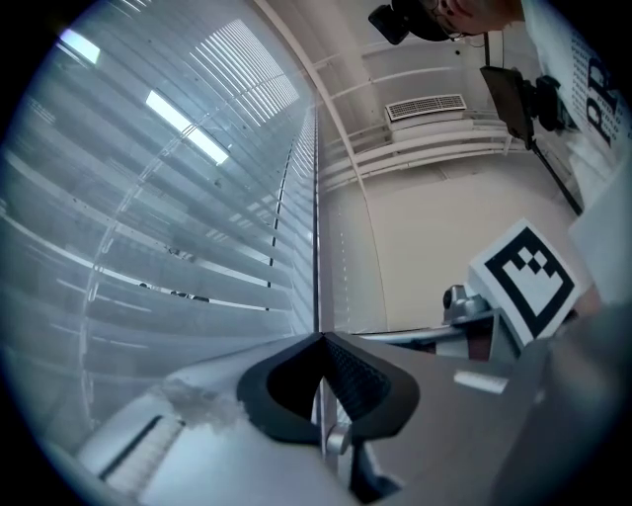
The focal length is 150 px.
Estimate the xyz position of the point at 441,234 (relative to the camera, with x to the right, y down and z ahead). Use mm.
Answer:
(1232, -190, 1248)

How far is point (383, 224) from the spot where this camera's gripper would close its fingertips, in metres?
1.633

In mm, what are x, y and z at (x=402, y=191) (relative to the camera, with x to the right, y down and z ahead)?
(1017, -767, 1615)

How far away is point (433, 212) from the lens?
1.364 metres

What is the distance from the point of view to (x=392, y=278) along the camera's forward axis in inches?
50.96

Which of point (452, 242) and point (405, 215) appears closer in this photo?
point (452, 242)

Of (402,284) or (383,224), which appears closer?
(402,284)

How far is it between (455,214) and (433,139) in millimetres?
839

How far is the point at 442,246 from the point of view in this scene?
1.208 metres

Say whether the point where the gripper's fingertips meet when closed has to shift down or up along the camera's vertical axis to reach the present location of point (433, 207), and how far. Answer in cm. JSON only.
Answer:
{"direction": "up", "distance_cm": 57.1}

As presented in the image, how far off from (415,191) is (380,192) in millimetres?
427

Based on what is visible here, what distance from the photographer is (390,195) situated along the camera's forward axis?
165.7cm

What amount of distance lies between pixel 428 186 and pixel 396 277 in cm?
123.1

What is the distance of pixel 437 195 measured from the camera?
1.404 m

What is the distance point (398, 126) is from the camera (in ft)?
3.770

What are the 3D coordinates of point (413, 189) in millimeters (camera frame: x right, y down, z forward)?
(1144, -787, 1563)

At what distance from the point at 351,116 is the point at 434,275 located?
2.035 meters

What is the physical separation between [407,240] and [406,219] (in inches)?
10.02

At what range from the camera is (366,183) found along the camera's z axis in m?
1.874

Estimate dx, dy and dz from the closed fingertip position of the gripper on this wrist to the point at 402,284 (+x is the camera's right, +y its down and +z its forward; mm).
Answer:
(747, 227, 1132)

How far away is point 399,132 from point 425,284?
1.545m

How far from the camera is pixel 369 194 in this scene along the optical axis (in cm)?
178.0

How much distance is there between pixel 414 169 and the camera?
165.9 cm
